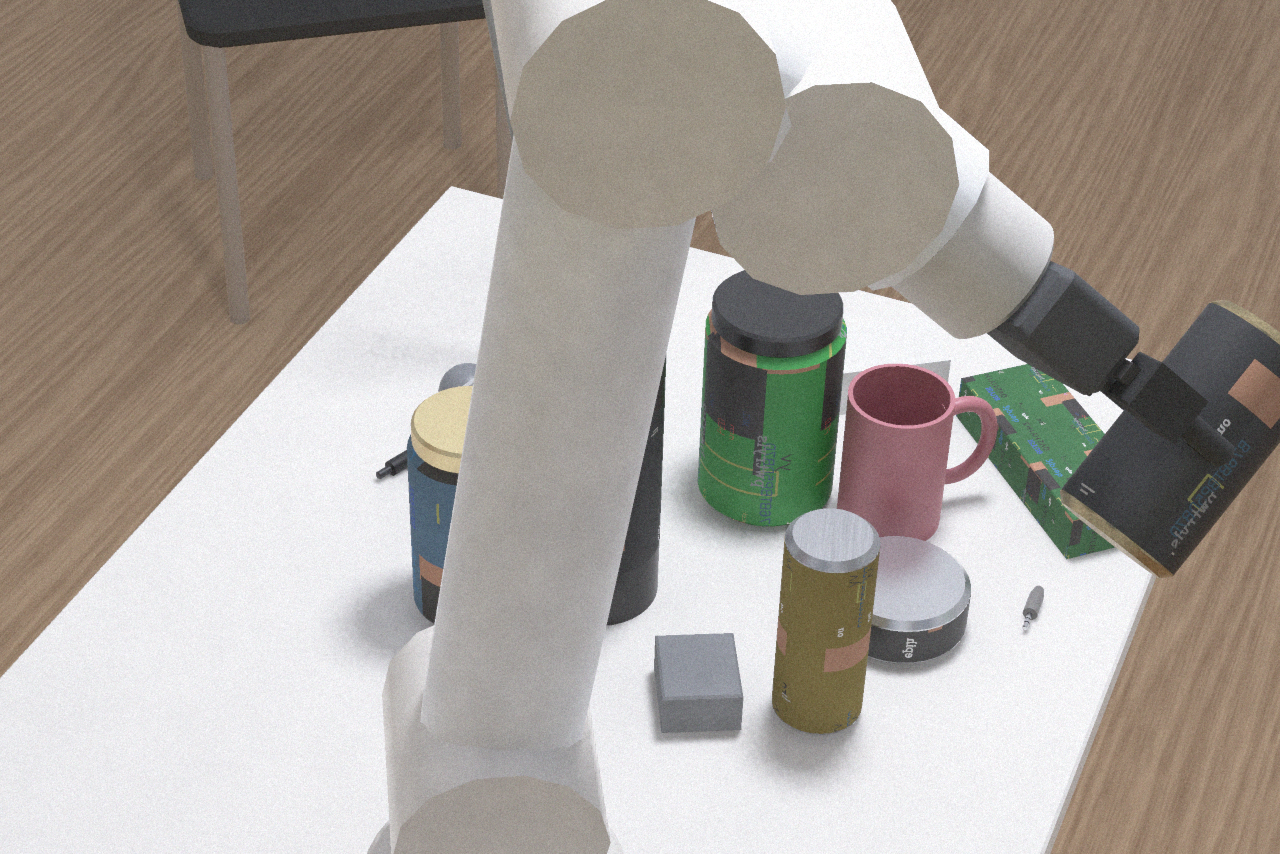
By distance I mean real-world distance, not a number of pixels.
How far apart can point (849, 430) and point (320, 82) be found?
2.48 meters

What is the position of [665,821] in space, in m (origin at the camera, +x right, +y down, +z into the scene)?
(0.014, 0.220, 1.335)

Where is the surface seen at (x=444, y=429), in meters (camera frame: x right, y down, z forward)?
(-0.113, 0.001, 1.380)

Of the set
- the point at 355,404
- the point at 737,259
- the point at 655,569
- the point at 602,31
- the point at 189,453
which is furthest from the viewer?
the point at 189,453

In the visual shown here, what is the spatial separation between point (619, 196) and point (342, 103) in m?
2.90

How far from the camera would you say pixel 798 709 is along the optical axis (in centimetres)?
137.7

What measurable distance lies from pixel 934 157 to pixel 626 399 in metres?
0.17

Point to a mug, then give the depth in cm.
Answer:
(902, 457), 147.5 cm

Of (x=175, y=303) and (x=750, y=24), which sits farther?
(x=175, y=303)

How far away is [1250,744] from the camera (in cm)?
271.2

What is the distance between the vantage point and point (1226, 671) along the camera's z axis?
110.44 inches

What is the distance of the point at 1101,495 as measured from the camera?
3.638ft

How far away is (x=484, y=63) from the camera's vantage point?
152.85 inches

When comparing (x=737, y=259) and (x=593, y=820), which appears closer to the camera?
(x=737, y=259)

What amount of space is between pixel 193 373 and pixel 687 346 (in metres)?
1.65

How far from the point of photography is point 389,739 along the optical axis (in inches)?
47.56

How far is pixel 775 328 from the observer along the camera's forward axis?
1450 millimetres

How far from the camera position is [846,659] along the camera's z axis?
135.1cm

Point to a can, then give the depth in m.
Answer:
[917, 602], 1.430 m
